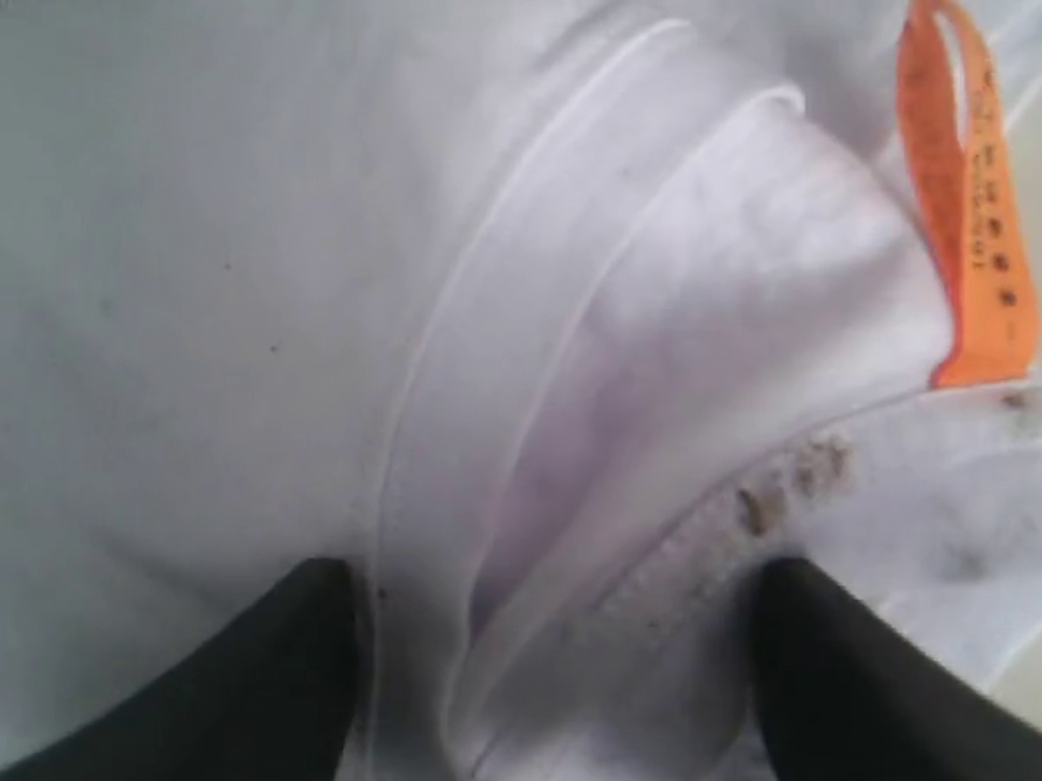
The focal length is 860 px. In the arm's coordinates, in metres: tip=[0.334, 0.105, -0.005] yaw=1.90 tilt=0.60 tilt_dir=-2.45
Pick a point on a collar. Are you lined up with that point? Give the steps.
Collar: pixel (610, 523)
Going straight down, the gripper lands at: (550, 613)
Error right in the image ≈ 0.009 m
Error up in the image ≈ 0.012 m
Image right, in the arm's axes = (cos(yaw), sin(yaw)) = (cos(1.90), sin(1.90)) = (-0.323, 0.946)
Image up, in the arm's axes = (-sin(yaw), cos(yaw)) = (-0.946, -0.323)
Move = error right × image right + error up × image up = 0.009 × (-0.323, 0.946) + 0.012 × (-0.946, -0.323) = (-0.014, 0.005) m
New position = tip + move = (0.334, 0.105) + (-0.014, 0.005) = (0.320, 0.110) m
Distance to move = √((-0.014)² + 0.005²) = 0.015 m
Lined up (within 0.02 m)? 0.015 < 0.02, so yes
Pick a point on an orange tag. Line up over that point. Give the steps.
Orange tag: pixel (959, 208)
Going straight down, the gripper lands at: (550, 613)
Error right in the image ≈ 0.055 m
Error up in the image ≈ 0.053 m
Image right, in the arm's axes = (cos(yaw), sin(yaw)) = (cos(1.90), sin(1.90)) = (-0.323, 0.946)
Image up, in the arm's axes = (-sin(yaw), cos(yaw)) = (-0.946, -0.323)
Move = error right × image right + error up × image up = 0.055 × (-0.323, 0.946) + 0.053 × (-0.946, -0.323) = (-0.068, 0.035) m
New position = tip + move = (0.334, 0.105) + (-0.068, 0.035) = (0.266, 0.140) m
Distance to move = √((-0.068)² + 0.035²) = 0.076 m
Lined up to begin with (within 0.02 m)? 0.076 ≥ 0.02, so no
